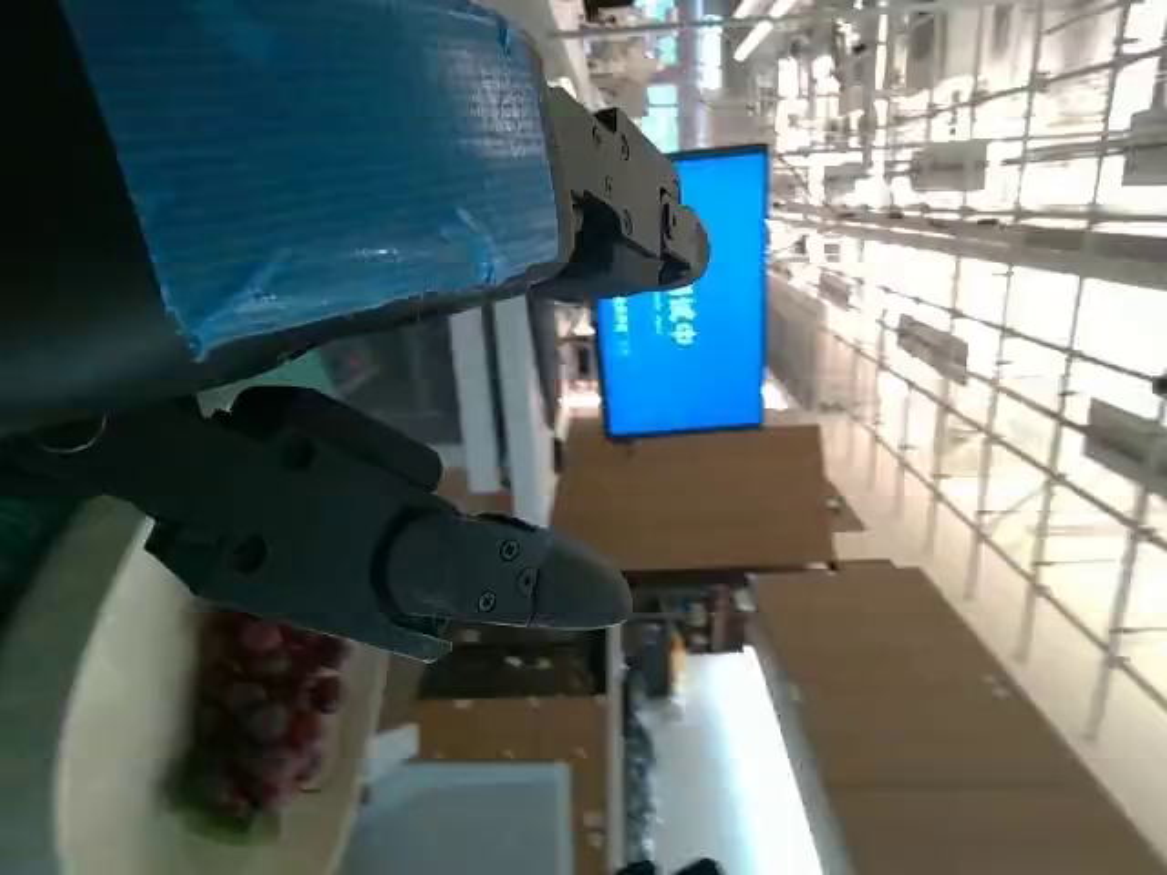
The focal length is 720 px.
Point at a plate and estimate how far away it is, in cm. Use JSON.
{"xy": [101, 731], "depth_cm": 27.1}
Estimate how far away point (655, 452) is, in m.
4.363
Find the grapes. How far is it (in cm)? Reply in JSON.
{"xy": [265, 700], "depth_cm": 33.6}
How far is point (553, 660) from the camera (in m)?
3.150
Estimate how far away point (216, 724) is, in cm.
33.7
